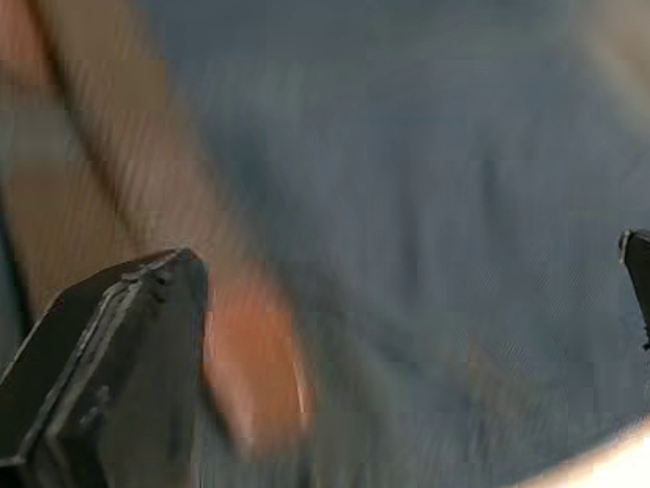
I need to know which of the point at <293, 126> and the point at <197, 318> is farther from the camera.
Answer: point at <293, 126>
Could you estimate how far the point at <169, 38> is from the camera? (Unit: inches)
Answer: 8.1
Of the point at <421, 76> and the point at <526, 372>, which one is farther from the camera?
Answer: point at <421, 76>
